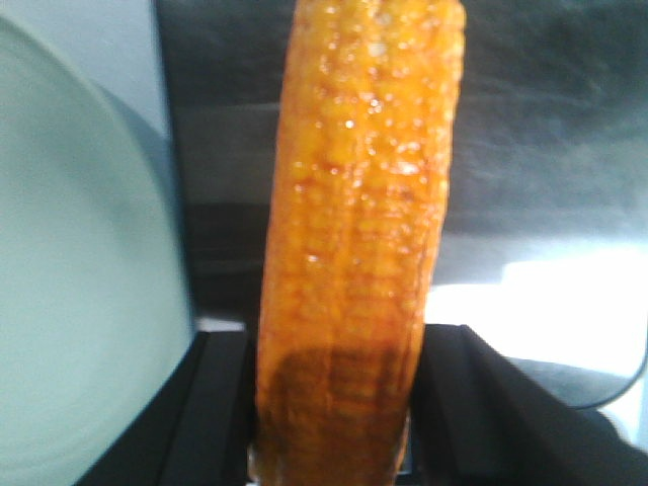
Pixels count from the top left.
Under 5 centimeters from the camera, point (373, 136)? no
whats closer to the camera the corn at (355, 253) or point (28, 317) the corn at (355, 253)
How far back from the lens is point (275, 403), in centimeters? Maybe 10.4 centimeters.
